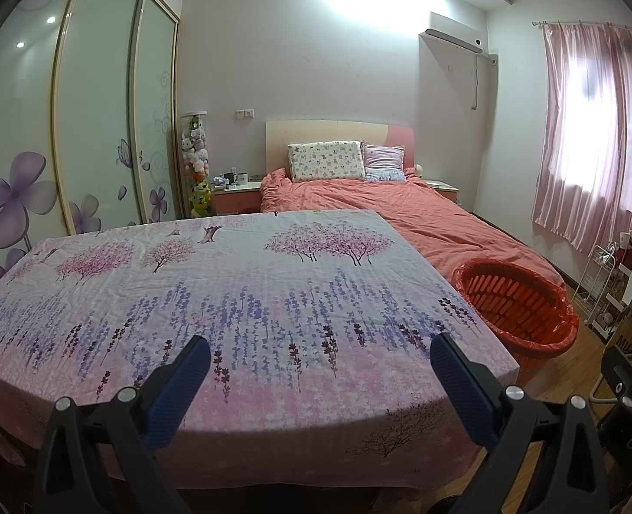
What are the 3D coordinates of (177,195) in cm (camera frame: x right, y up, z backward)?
(-127.6, 57.1, -218.2)

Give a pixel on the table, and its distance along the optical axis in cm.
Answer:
(236, 295), 35.8 cm

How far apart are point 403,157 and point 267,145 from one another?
4.197ft

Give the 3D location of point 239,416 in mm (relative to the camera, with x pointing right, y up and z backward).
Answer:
(-68, -137, -195)

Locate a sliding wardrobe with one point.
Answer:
[85,125]

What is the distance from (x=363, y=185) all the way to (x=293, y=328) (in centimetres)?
193.9

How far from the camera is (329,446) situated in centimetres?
19.5

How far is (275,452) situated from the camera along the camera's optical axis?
18.7cm

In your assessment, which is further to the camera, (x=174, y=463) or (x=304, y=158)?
(x=304, y=158)

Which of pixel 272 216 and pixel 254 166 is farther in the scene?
pixel 254 166

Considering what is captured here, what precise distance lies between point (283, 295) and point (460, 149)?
3.053m

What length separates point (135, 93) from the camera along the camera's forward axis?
1148 millimetres

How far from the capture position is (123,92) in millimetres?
1061

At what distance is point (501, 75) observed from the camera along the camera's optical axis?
1.949 m

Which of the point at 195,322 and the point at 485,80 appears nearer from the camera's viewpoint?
the point at 195,322

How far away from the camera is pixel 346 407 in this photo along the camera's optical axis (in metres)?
0.209

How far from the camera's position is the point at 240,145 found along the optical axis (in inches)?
86.85

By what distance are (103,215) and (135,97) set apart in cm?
78.6

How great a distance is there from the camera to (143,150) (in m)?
1.445
